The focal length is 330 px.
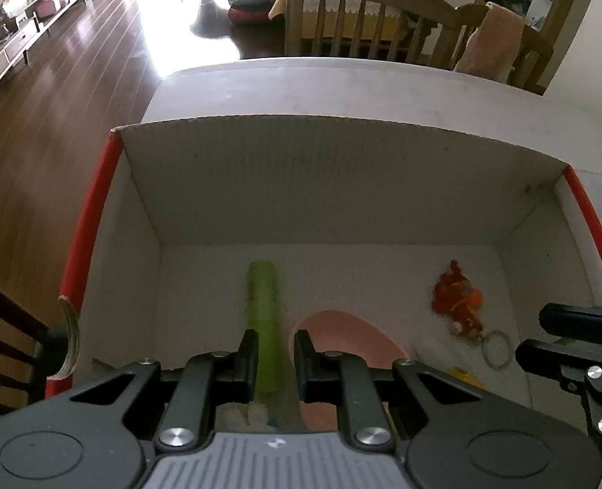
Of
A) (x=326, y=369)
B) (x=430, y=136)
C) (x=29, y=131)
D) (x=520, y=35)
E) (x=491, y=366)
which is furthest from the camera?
(x=29, y=131)

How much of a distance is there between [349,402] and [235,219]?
15.8 centimetres

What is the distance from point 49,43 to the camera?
1.91 m

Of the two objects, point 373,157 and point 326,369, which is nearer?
point 326,369

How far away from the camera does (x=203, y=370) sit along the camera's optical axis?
0.303 feet

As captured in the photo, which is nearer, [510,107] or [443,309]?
[443,309]

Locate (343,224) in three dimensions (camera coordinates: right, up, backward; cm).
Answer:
(2.9, 1.4, -22.6)

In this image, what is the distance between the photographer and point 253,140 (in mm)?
163

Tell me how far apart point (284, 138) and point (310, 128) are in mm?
14

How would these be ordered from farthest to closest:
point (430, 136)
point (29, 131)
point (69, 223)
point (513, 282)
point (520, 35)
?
point (29, 131)
point (69, 223)
point (520, 35)
point (513, 282)
point (430, 136)

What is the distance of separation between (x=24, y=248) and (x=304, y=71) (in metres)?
1.30

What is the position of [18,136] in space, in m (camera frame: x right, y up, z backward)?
(-1.563, 0.641, -1.311)

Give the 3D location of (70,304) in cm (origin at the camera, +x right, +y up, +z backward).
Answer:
(-8.1, -2.1, -9.7)

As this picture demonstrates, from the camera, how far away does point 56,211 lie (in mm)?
1120

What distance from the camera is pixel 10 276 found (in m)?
0.94

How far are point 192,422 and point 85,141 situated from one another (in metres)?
1.71

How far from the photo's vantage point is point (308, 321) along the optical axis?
0.19 metres

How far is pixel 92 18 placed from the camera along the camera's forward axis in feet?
7.10

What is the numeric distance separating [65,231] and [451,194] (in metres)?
1.34

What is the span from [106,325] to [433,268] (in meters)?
0.22

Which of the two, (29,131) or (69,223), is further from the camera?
(29,131)

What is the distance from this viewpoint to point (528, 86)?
0.91m

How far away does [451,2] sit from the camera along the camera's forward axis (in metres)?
1.50
